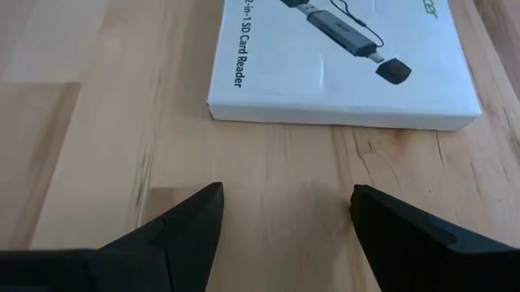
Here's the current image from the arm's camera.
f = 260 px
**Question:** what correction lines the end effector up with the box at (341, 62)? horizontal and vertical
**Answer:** 2.5 centimetres right and 5.0 centimetres up

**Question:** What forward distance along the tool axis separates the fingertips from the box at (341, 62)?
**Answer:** about 2.9 centimetres

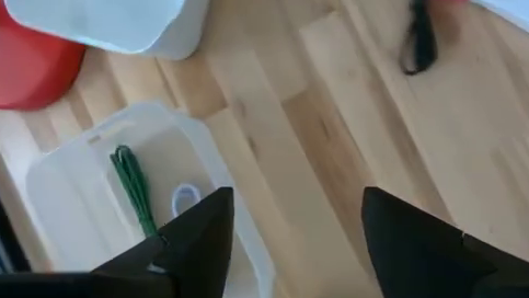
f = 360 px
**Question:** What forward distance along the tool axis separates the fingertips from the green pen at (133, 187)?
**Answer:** about 20.8 centimetres

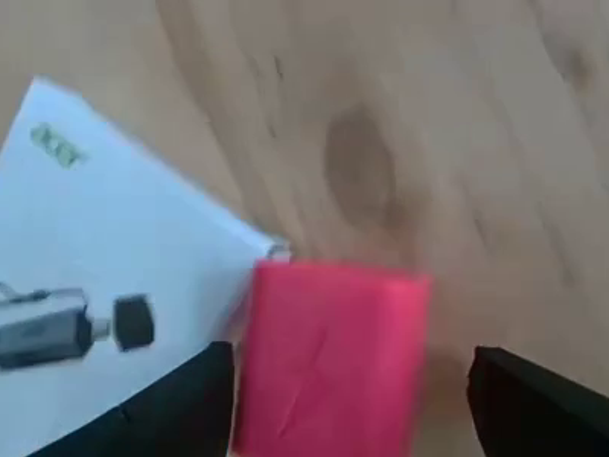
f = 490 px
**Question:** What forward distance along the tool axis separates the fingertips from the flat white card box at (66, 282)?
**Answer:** about 2.3 centimetres

